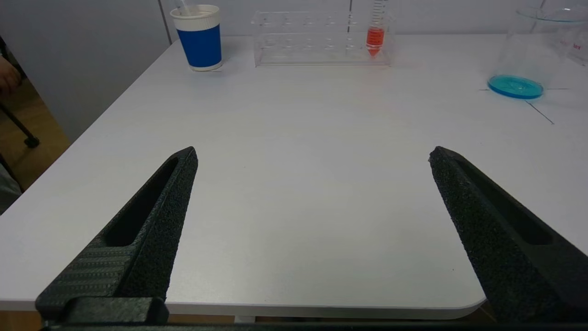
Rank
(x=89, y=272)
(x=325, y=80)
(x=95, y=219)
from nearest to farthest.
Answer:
(x=89, y=272) < (x=95, y=219) < (x=325, y=80)

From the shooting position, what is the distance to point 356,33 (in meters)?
0.51

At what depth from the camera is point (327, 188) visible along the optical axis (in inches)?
11.57

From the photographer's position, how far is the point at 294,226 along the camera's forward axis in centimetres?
26.0

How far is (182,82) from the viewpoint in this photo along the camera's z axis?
0.48 metres

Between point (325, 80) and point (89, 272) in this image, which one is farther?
point (325, 80)

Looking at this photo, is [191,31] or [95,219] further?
[191,31]

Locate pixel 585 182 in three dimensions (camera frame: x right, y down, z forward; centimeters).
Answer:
(28.9, 1.9, 28.9)

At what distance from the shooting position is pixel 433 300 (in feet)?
0.68

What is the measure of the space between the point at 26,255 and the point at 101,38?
0.66 m

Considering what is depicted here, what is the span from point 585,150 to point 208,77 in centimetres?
51.0

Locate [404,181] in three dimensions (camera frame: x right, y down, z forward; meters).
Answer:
(0.114, 0.018, 0.298)

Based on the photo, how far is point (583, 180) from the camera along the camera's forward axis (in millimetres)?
290

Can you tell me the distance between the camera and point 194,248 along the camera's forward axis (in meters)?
0.25

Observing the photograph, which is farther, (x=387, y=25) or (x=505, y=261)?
(x=387, y=25)

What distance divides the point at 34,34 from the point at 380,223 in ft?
3.04

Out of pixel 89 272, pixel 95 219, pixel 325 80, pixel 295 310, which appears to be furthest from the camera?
pixel 325 80

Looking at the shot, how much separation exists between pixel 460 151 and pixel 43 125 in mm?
2356

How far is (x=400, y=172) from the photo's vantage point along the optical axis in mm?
308

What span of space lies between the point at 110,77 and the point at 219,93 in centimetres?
52.3

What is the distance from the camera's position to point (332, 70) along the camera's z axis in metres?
0.50

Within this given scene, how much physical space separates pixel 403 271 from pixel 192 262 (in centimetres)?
16.6

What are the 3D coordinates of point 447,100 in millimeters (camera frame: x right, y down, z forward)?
(222, -89, 417)
